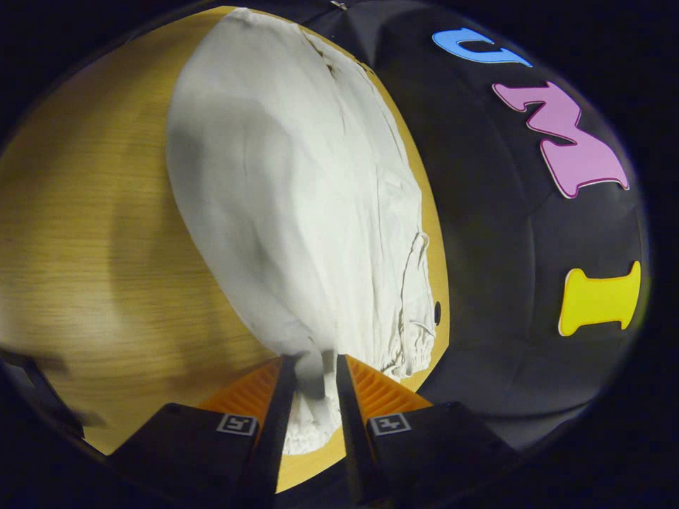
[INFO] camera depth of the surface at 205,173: 10.5 centimetres.
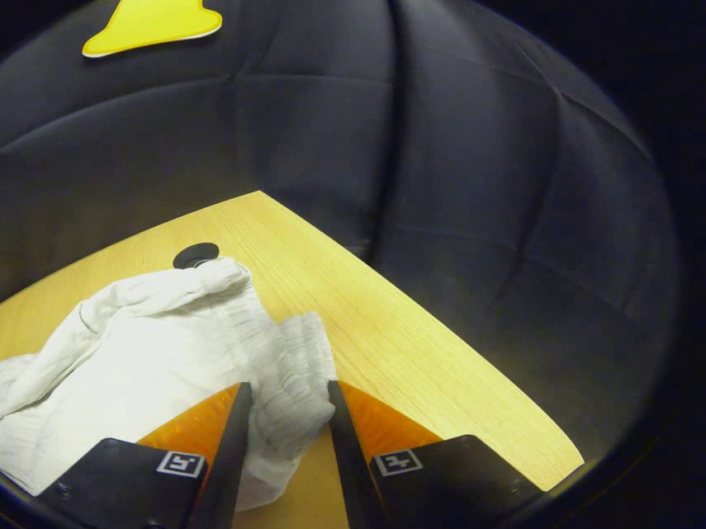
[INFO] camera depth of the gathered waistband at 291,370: 14.2 centimetres.
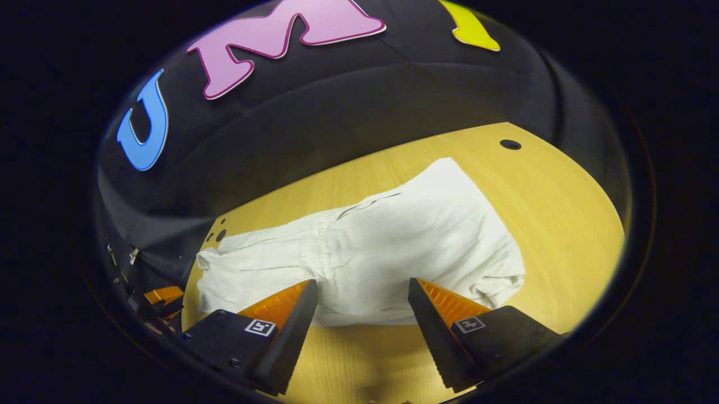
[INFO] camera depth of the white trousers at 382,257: 19.7 centimetres.
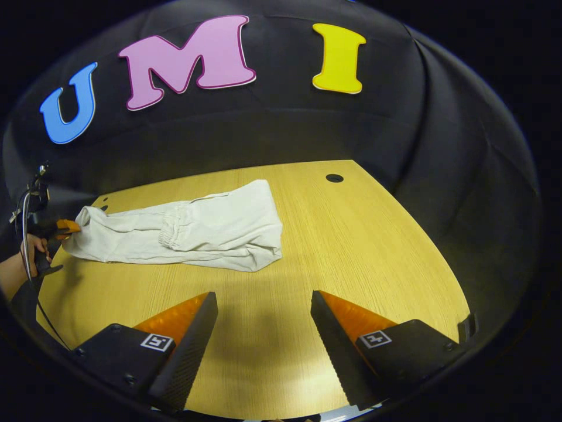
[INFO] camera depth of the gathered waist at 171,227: 34.5 centimetres.
